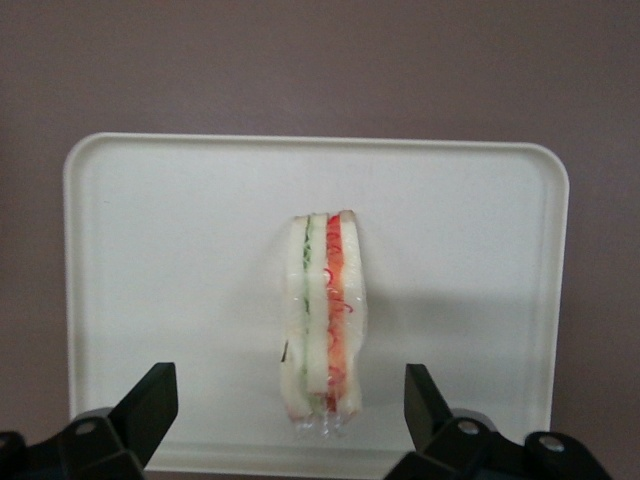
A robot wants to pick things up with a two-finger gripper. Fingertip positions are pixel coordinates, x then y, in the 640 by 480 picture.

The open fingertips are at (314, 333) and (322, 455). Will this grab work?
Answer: No

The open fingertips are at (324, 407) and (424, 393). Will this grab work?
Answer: No

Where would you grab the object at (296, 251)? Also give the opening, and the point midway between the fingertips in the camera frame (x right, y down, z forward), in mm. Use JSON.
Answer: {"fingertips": [[259, 349], [382, 336]], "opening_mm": 75, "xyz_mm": [-1, 59, 234]}

